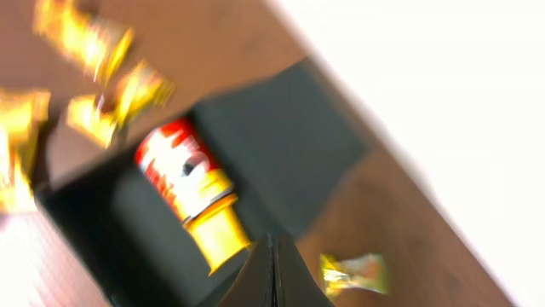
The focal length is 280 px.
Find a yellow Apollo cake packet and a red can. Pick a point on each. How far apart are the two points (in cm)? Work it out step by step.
Yellow Apollo cake packet: at (103, 112), depth ~ 32.4 cm
Red can: at (179, 165), depth ~ 29.6 cm
Gap across the image ~ 11.7 cm
Depth gap = 32.4 - 29.6 = 2.8 cm
Straight-line distance = sqrt(gap across the image**2 + depth gap**2) = sqrt(11.7**2 + 2.8**2) = 12.0 cm
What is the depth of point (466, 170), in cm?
43.9
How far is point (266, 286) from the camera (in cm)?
6.2
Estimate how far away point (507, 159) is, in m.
0.39
